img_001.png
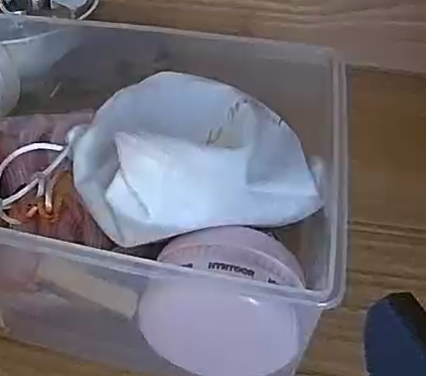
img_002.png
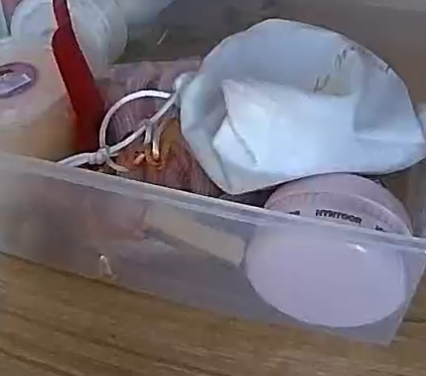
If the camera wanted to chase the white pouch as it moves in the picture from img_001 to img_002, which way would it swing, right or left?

Right

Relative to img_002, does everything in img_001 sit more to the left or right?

Left

